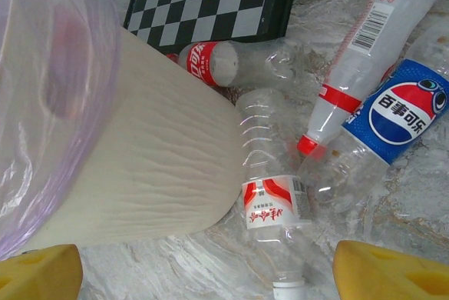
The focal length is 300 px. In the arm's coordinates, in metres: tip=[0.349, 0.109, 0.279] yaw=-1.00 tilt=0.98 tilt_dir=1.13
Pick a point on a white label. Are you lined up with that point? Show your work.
White label: at (366, 36)
Going straight down, the gripper lands at: (378, 249)
Gap right in the picture ≈ 0.038 m, ignoring height (the point only appears left of the landing spot because of the viewpoint)
Gap up in the picture ≈ 0.188 m
Picture right, in the arm's axes = (cos(yaw), sin(yaw)) = (cos(-1.00), sin(-1.00)) = (0.540, -0.841)
Picture up, in the arm's axes = (-sin(yaw), cos(yaw)) = (0.841, 0.540)
Move = gap right · picture right + gap up · picture up = 0.038 · (0.540, -0.841) + 0.188 · (0.841, 0.540) = (0.179, 0.070) m
Target = tip + move = (0.349, 0.109) + (0.179, 0.070) = (0.528, 0.179) m
Distance to move = √(0.179² + 0.070²) = 0.192 m
Lined up (within 0.02 m)? 0.192 ≥ 0.02, so no
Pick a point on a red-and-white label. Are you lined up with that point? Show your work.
Red-and-white label: at (275, 201)
Going straight down, the gripper lands at: (378, 249)
Gap right in the picture ≈ -0.072 m
Gap up in the picture ≈ 0.047 m
Picture right, in the arm's axes = (cos(yaw), sin(yaw)) = (cos(-1.00), sin(-1.00)) = (0.540, -0.841)
Picture up, in the arm's axes = (-sin(yaw), cos(yaw)) = (0.841, 0.540)
Move = gap right · picture right + gap up · picture up = -0.072 · (0.540, -0.841) + 0.047 · (0.841, 0.540) = (0.001, 0.086) m
Target = tip + move = (0.349, 0.109) + (0.001, 0.086) = (0.350, 0.195) m
Distance to move = √(0.001² + 0.086²) = 0.086 m
Lined up (within 0.02 m)? 0.086 ≥ 0.02, so no
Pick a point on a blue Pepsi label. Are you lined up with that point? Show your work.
Blue Pepsi label: at (411, 99)
Going straight down, the gripper lands at: (378, 249)
Gap right in the picture ≈ 0.058 m
Gap up in the picture ≈ 0.116 m
Picture right, in the arm's axes = (cos(yaw), sin(yaw)) = (cos(-1.00), sin(-1.00)) = (0.540, -0.841)
Picture up, in the arm's axes = (-sin(yaw), cos(yaw)) = (0.841, 0.540)
Move = gap right · picture right + gap up · picture up = 0.058 · (0.540, -0.841) + 0.116 · (0.841, 0.540) = (0.129, 0.014) m
Target = tip + move = (0.349, 0.109) + (0.129, 0.014) = (0.478, 0.123) m
Distance to move = √(0.129² + 0.014²) = 0.130 m
Lined up (within 0.02 m)? 0.130 ≥ 0.02, so no
